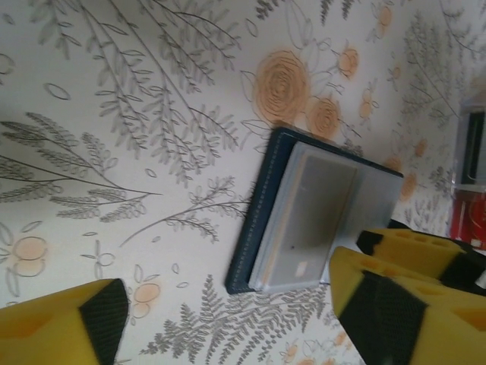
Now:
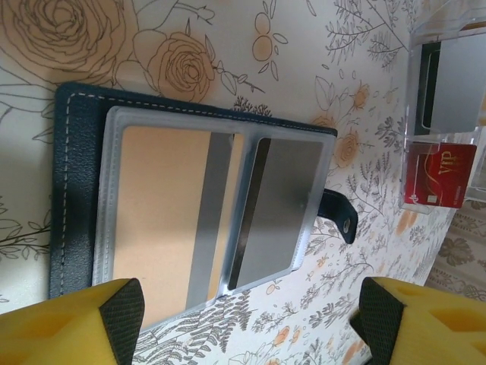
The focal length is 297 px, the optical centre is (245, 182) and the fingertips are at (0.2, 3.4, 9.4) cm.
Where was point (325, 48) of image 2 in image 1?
[400, 111]
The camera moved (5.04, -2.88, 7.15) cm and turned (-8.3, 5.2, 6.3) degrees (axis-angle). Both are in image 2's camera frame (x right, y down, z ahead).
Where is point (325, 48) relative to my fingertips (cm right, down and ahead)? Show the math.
Same point in image 1: (400, 111)
Lens distortion: small
With the camera's turn undone = (400, 111) rotated by (8.3, -5.2, -6.3) degrees = (363, 52)
Shift in x = 363 − 325 = 38 px
Pixels from centre = 363 − 245 = 118 px
Depth = (focal length × move right − pixels from centre × move ahead) ÷ shift = (297 × 5.04 − 118 × 7.15) ÷ 38 = (1496.88 − 843.7) ÷ 38 = 653.18 ÷ 38 = 17.2 cm
Right of the camera = (x − centre x) × depth ÷ focal length = (325 − 245) × 17.2 ÷ 297 = 4.6 cm
Down from the camera = (y − centre y) × depth ÷ focal length = (48 − 182) × 17.2 ÷ 297 = -7.8 cm
Offset = (right, down, depth) − fingertips = (4.6, -7.8, 17.2) − (0.2, 3.4, 9.4) = (4.4, -11.2, 7.8) cm
Is that point where the fingertips would close? no
